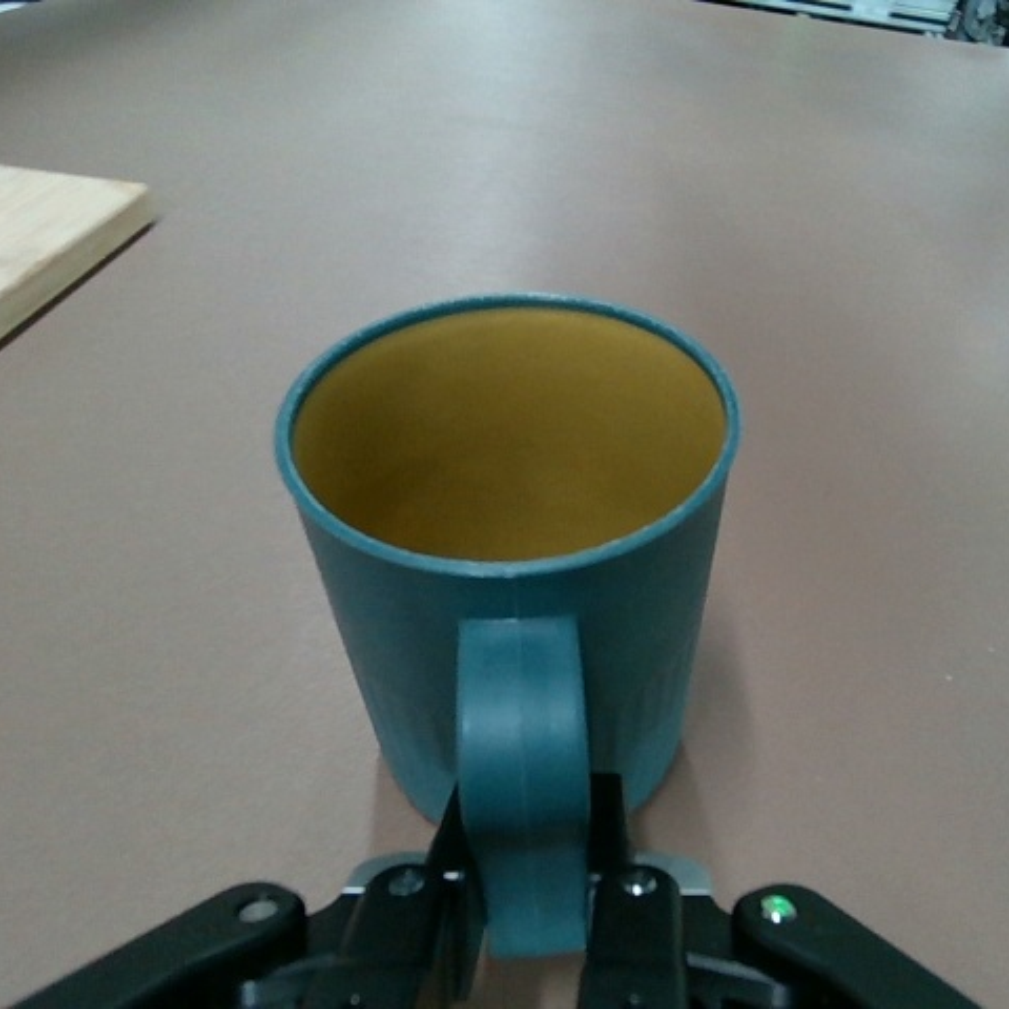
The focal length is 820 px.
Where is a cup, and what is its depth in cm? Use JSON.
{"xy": [503, 463], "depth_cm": 18.4}
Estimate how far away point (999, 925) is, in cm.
18.1
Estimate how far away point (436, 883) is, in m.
0.117
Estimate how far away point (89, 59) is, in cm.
64.1
